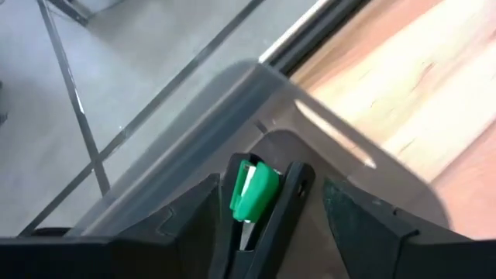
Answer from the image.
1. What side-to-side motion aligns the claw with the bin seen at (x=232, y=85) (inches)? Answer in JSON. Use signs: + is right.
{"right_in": -1.0}
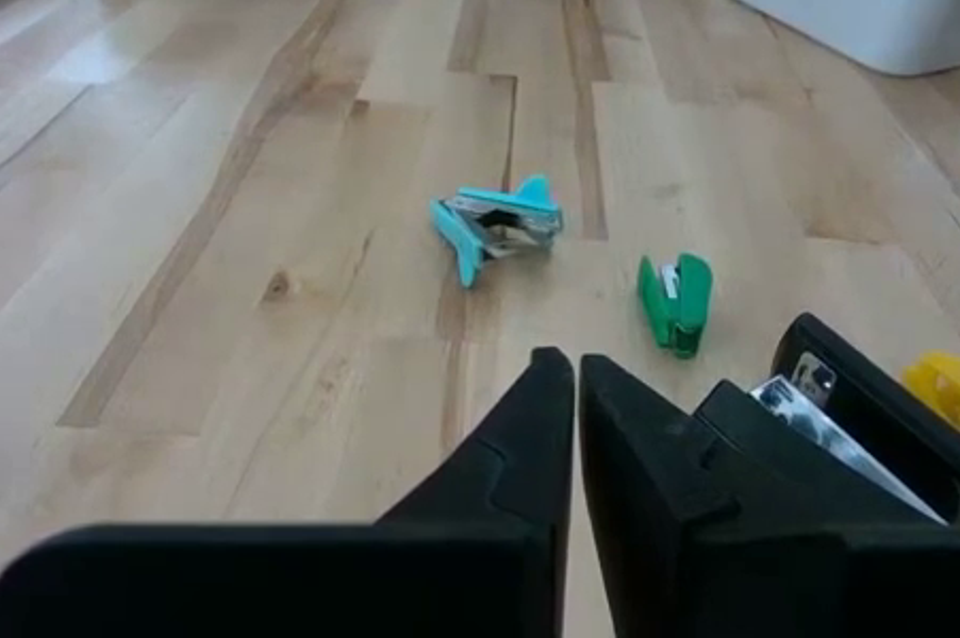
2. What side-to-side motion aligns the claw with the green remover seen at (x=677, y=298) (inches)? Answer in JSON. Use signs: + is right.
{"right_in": 1.7}
